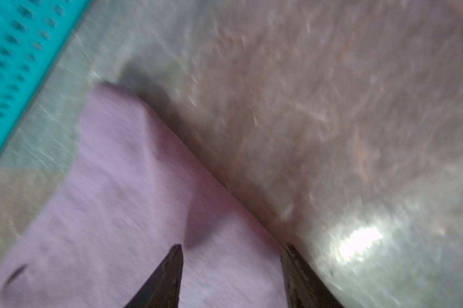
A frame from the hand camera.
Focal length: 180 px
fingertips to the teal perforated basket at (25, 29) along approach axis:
8 cm
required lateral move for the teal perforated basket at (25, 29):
Left
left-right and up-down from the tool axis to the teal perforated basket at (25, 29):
14 cm to the left, 11 cm up
